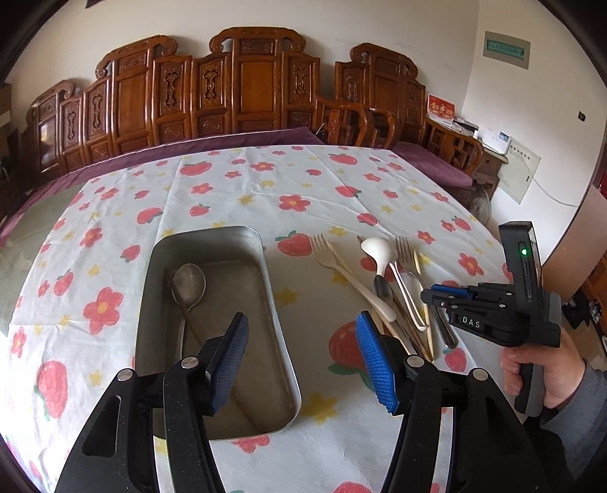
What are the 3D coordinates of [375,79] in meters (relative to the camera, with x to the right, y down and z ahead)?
(0.451, -1.109, 1.086)

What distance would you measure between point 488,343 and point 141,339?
0.391 meters

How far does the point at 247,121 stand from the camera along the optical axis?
3.493 feet

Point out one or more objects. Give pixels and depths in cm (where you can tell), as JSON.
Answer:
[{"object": "metal tin", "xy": [281, 341]}, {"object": "steel spoon", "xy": [189, 288], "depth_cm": 23.3}, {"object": "carved wooden bench", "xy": [243, 87], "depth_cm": 95.5}]

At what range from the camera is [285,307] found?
9.79 inches

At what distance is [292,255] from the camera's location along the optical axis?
1.004 ft

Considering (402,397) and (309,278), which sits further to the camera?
(309,278)

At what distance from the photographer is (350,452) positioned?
0.144m

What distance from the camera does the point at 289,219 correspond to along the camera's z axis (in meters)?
0.363

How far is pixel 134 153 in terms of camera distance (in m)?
0.870

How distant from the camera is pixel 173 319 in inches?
8.53

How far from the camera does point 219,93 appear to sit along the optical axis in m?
0.933

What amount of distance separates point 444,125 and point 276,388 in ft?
5.989

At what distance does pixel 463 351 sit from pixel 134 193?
2.094 ft

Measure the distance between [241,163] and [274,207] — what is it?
214 millimetres

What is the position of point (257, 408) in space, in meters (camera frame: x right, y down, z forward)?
(-0.040, 0.130, 0.169)

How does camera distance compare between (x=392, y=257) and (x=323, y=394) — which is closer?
(x=323, y=394)

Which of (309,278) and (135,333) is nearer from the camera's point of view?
(135,333)
